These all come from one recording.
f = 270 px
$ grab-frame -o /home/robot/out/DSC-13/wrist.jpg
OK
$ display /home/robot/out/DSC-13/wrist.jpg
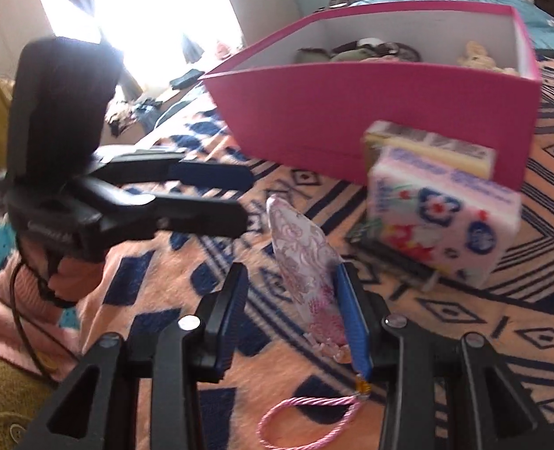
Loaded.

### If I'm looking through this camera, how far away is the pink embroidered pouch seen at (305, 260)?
11.7 cm

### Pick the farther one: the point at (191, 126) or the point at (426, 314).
The point at (191, 126)

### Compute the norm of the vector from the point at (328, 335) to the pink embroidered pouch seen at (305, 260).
4.2 cm

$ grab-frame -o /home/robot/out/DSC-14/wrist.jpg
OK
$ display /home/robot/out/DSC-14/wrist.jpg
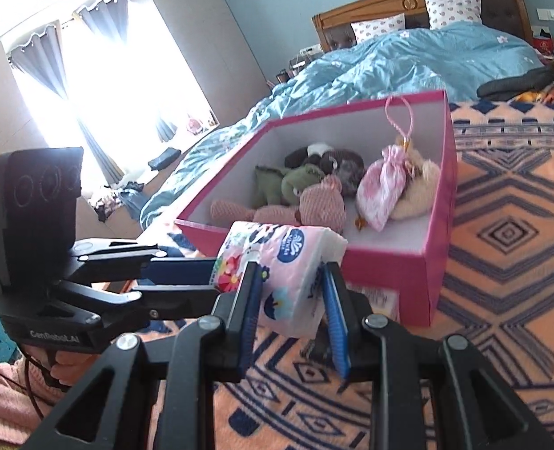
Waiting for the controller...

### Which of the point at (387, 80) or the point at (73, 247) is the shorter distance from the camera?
The point at (73, 247)

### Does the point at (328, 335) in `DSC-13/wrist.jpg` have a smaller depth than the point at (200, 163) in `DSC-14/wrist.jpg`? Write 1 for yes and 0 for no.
1

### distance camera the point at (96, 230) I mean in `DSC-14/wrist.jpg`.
188.6 cm

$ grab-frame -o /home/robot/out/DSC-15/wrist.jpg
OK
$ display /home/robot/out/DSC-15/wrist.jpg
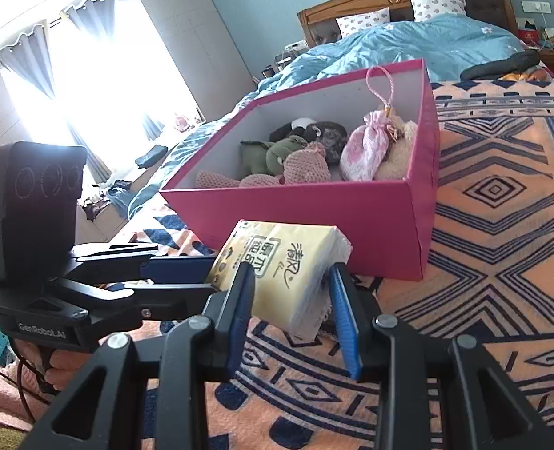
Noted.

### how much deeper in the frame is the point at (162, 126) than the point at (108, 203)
55.2 cm

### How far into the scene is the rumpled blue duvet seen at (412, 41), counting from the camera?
112.2 cm

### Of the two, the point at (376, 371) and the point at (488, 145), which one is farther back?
The point at (488, 145)

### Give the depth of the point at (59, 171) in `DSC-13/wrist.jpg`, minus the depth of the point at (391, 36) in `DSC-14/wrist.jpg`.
-117.7 cm

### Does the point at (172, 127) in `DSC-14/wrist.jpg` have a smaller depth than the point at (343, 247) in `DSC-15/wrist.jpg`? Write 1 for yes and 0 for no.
0

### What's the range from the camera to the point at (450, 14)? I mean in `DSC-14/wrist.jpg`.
107.4 cm

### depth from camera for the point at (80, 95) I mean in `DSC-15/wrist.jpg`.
180.4 cm

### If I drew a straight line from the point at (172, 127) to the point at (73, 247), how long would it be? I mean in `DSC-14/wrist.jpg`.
274.7 cm

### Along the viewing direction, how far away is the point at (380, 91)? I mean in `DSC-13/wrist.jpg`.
13.3 cm

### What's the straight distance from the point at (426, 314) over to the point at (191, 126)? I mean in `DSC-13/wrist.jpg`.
46.6 cm

